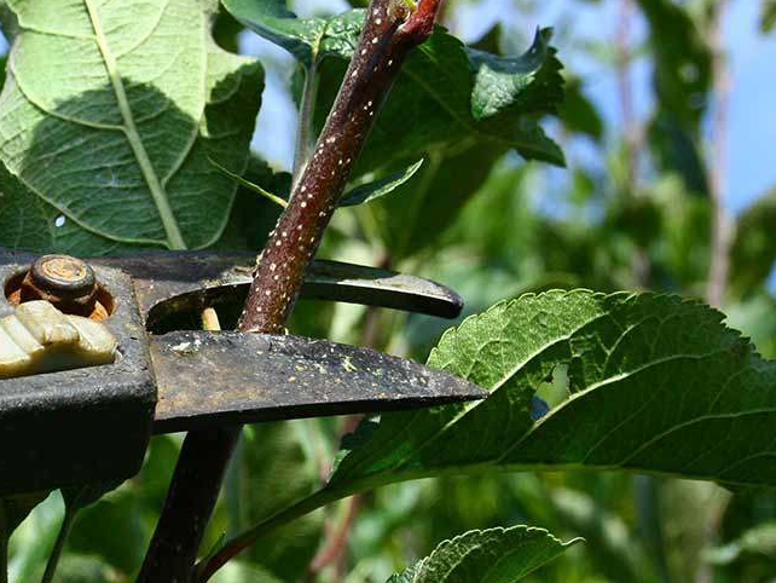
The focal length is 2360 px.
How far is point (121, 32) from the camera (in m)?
0.450
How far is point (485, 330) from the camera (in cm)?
38.5
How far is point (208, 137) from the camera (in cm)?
43.7
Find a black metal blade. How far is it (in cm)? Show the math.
Pixel: (235, 278)
Opposite edges: (104, 260), (462, 298)
Size in pixels = √((462 - 104)² + (298 - 260)²) = 360 px
Actual size ≈ 6.0 cm
Distance from the camera = focal length · actual size / size in pixels = 2360 · 6.0 / 360 = 39.3 cm
